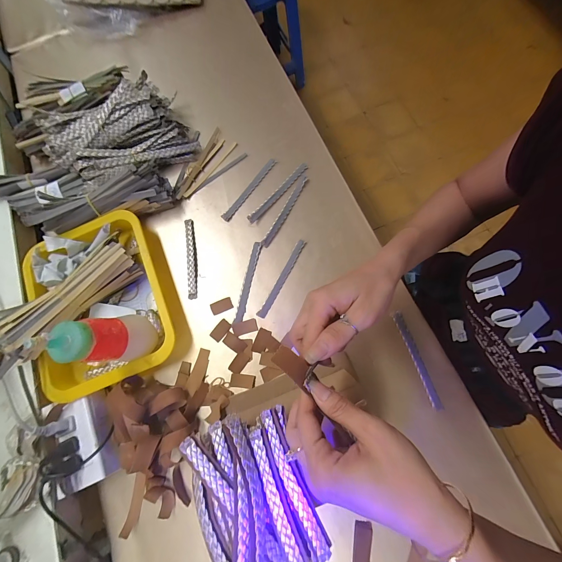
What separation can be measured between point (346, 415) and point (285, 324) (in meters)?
0.21

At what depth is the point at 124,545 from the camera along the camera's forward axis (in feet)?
1.16

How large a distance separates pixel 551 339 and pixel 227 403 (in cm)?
35.7

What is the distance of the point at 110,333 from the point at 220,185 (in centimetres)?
29.0

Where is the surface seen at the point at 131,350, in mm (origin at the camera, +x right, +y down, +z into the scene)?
(-207, 97, 369)

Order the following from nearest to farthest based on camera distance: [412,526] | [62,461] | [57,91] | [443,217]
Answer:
[412,526]
[443,217]
[62,461]
[57,91]

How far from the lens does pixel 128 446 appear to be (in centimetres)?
33.6

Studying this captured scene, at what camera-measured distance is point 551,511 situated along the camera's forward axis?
2.897 ft

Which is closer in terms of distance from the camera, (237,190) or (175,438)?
(175,438)

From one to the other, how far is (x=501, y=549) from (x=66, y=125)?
2.238ft

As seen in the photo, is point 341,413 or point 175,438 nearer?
point 341,413

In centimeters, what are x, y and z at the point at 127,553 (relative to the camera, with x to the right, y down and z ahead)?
(-20.2, 35.9, 35.0)

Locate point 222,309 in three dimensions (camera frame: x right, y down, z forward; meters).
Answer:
(-0.093, 0.045, 0.421)

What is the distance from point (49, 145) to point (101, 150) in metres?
0.07

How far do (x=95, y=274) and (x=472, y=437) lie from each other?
1.891ft

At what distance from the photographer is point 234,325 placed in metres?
0.41

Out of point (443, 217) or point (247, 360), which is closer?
point (443, 217)

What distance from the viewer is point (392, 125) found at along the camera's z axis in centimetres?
133.2

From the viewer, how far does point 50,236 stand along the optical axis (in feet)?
1.40

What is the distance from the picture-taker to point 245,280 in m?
0.43

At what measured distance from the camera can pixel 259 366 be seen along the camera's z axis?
0.40 m

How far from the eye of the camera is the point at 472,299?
25.8 cm

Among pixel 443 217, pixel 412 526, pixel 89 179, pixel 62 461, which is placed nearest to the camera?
pixel 412 526
